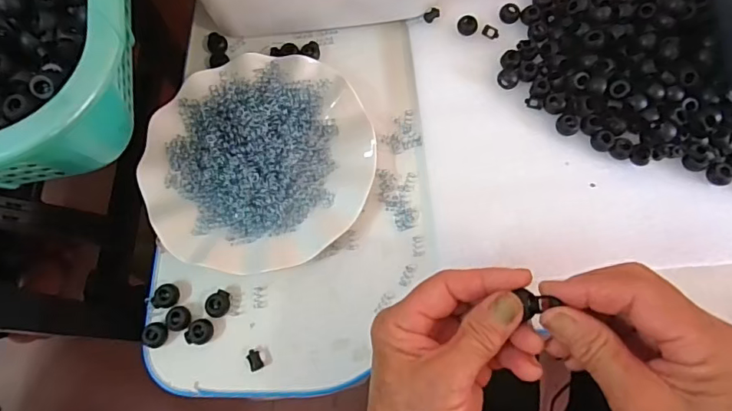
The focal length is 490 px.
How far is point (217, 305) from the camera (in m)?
0.36
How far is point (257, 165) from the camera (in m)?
0.38
